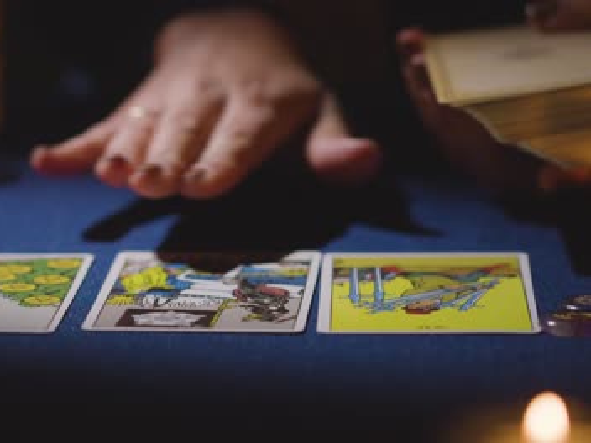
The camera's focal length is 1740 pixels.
Depth reading at the tarot card with yellow border at (427, 294)?
(a) 107.3 centimetres
(b) 29.7 centimetres
(c) 56.5 centimetres
c
